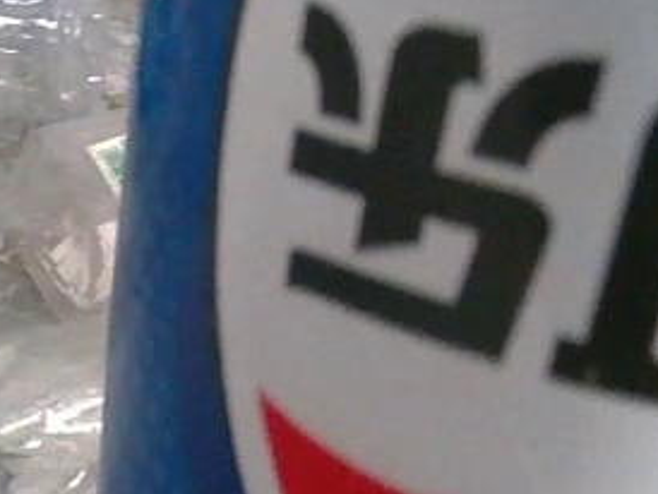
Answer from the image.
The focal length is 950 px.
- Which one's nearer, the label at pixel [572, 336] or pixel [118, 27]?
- the label at pixel [572, 336]
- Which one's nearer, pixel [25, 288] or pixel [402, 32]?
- pixel [402, 32]
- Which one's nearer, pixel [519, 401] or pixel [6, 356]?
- pixel [519, 401]
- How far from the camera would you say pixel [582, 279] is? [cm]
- 4.3 cm
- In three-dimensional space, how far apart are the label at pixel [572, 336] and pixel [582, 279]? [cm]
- 0.3 cm
